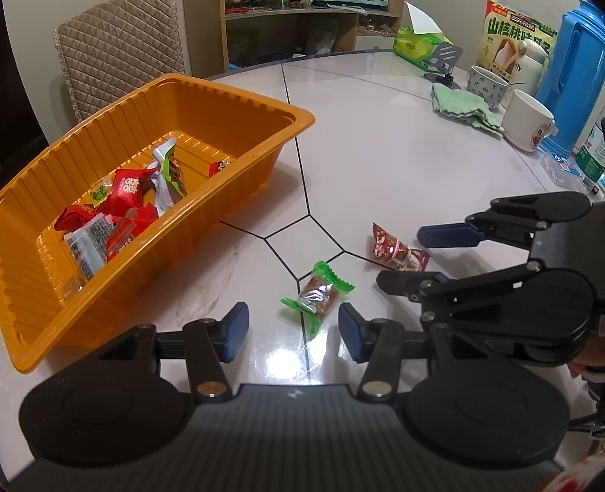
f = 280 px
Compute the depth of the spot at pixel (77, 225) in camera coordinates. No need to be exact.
approximately 21 cm

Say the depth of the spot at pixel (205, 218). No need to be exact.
approximately 20 cm

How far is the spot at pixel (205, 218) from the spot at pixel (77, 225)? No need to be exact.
approximately 14 cm

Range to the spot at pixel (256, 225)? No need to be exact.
approximately 23 cm

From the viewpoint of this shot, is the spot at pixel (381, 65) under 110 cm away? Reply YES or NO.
YES

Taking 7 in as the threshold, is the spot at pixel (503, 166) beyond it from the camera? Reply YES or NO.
YES

